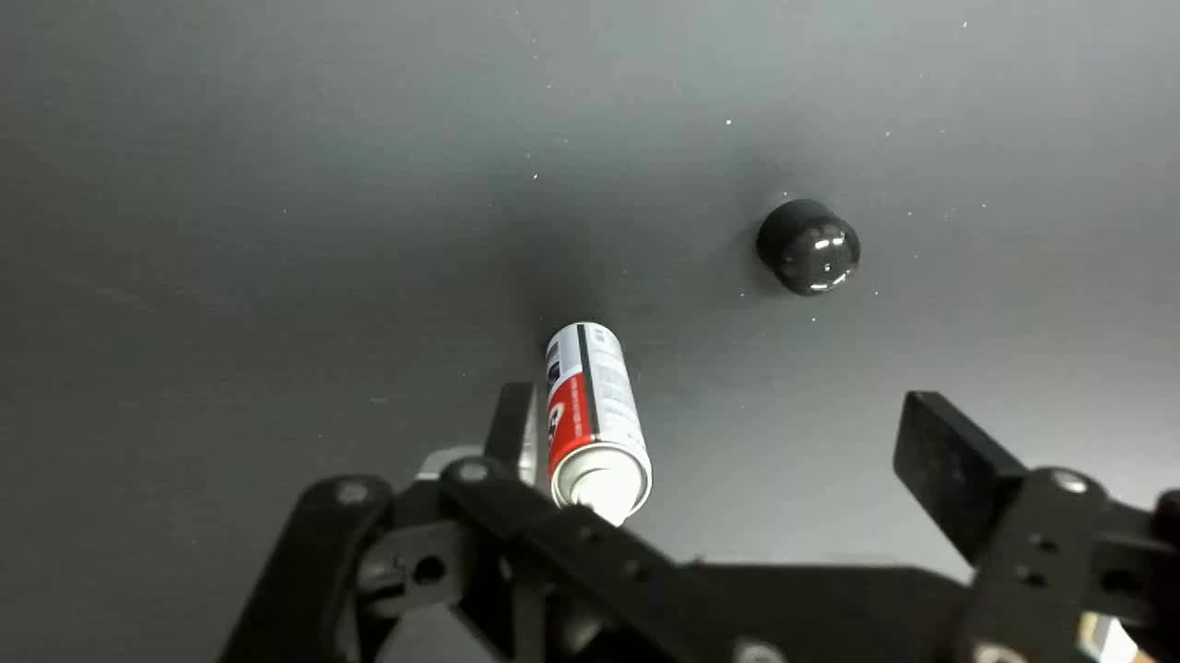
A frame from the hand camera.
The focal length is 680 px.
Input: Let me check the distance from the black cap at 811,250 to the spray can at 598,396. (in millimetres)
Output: about 155 millimetres
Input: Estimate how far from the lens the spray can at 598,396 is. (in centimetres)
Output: about 37.2 centimetres
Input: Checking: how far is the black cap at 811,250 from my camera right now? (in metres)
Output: about 0.401 metres
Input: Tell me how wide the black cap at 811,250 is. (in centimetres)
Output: about 6.5 centimetres
